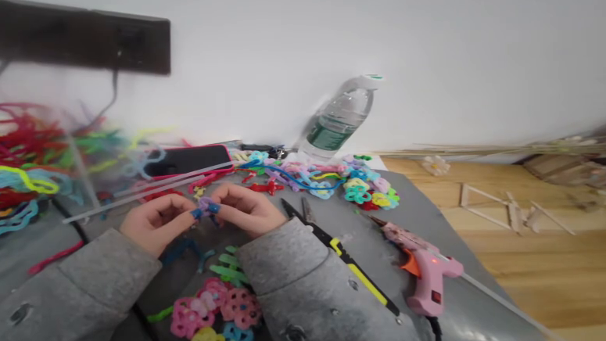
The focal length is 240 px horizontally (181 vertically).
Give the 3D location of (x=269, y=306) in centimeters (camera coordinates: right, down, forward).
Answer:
(-3.5, 16.5, 24.5)

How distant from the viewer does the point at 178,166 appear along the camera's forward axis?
0.534 m

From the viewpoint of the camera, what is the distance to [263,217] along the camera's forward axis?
267 mm

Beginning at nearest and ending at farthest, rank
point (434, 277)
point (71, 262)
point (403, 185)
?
point (71, 262) < point (434, 277) < point (403, 185)

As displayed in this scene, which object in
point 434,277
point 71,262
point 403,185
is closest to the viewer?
point 71,262

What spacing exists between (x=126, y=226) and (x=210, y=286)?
4.74 inches

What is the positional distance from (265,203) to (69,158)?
27.5 cm

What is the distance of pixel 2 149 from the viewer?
0.200 m

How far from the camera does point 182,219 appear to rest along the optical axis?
23.2cm

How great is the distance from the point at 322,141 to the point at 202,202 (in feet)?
0.834

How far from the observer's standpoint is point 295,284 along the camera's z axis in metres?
0.247

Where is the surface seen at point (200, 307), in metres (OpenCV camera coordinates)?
(-0.101, 0.178, 0.240)

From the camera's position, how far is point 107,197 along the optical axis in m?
0.278

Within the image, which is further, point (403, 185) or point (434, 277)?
point (403, 185)

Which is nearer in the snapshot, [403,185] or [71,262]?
[71,262]

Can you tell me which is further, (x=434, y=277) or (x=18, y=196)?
(x=434, y=277)

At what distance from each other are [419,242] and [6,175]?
0.520 metres

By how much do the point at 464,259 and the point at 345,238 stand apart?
17.8cm

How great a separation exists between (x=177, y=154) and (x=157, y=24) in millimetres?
379

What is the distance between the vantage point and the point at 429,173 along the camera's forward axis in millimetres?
623

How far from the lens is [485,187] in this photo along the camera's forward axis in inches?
26.01

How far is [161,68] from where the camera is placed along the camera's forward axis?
0.857ft

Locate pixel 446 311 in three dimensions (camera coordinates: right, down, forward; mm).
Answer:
(163, 230, 400)
